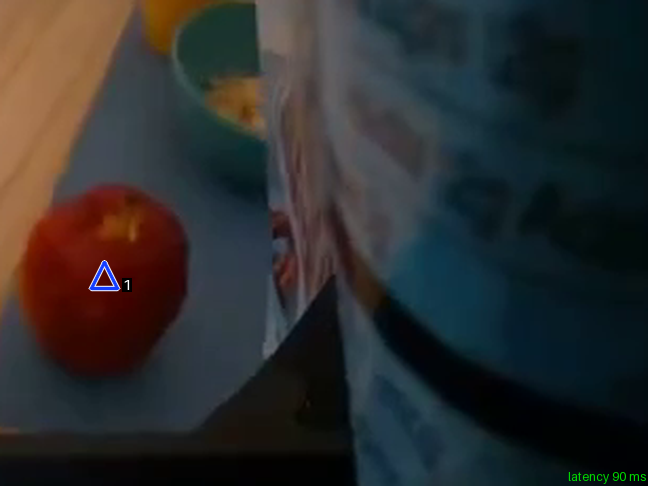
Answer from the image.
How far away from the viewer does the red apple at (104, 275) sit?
28.5 centimeters
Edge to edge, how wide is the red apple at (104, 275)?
7.1 centimeters
